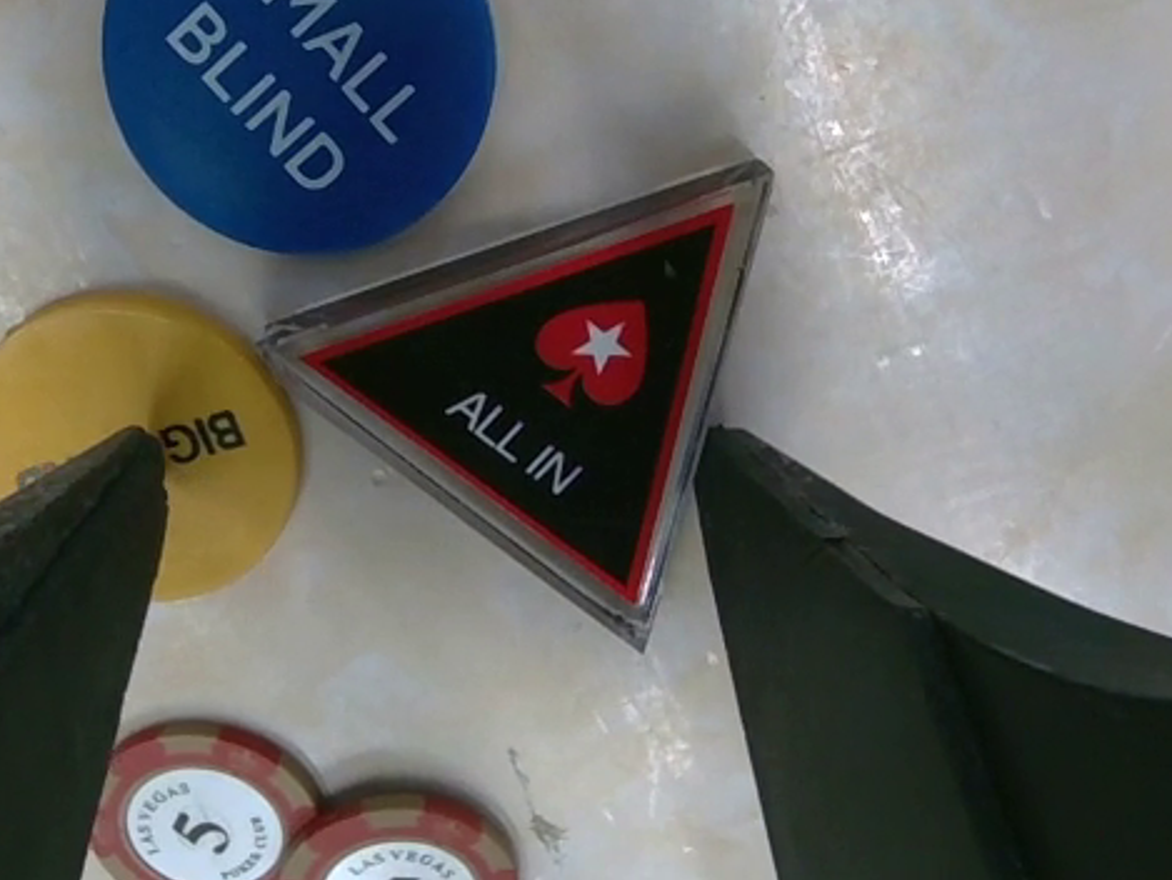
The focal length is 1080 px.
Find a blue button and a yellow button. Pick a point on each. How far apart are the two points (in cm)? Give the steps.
Blue button: at (298, 21), depth ≈ 13.1 cm
Yellow button: at (116, 363), depth ≈ 14.8 cm
Offset across the image ≈ 5.1 cm
Depth offset = 14.8 - 13.1 = 1.7 cm
Distance = √(offset across the image² + depth offset²) = √(5.1² + 1.7²) = 5.4 cm
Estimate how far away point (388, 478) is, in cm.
15.6
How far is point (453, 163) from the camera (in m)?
0.136
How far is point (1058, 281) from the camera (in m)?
0.142
